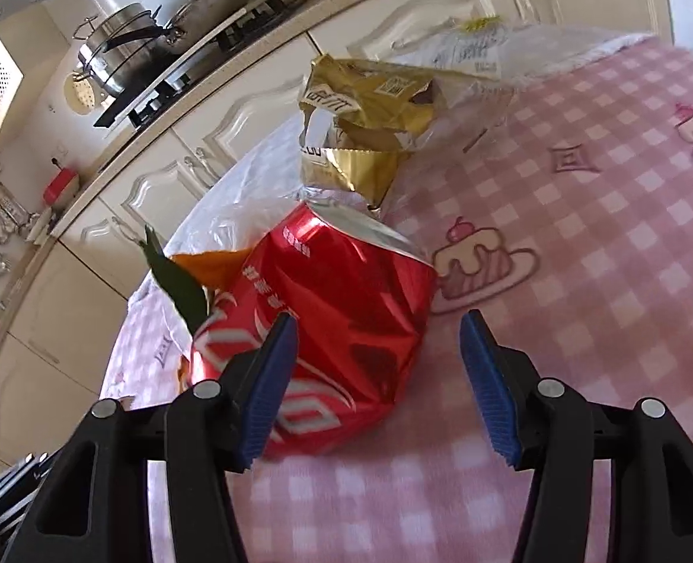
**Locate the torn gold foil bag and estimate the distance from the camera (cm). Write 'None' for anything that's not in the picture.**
column 362, row 122, 16.6 cm

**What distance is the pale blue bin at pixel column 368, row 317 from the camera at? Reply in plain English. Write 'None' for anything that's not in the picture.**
None

